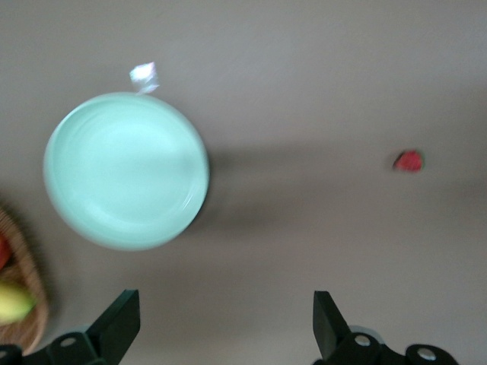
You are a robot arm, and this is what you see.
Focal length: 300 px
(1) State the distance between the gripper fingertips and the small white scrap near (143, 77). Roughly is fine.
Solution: 0.30 m.
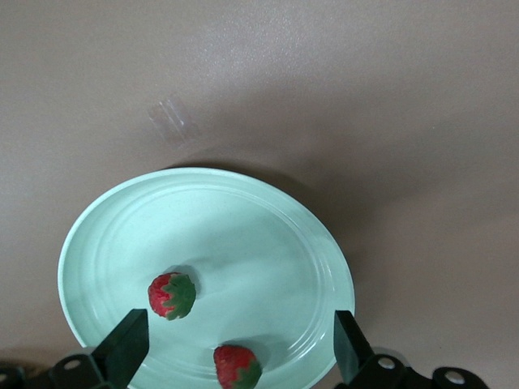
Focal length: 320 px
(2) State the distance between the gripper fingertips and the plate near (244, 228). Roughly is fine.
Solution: 0.06 m.
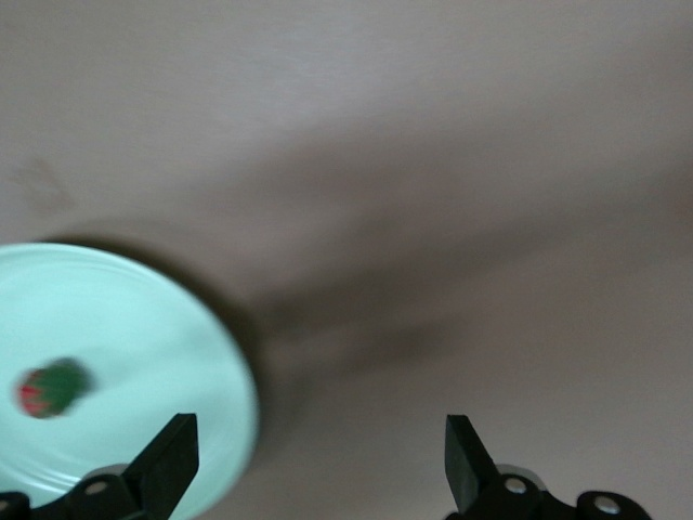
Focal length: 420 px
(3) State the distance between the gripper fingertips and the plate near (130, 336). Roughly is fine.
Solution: 0.15 m.
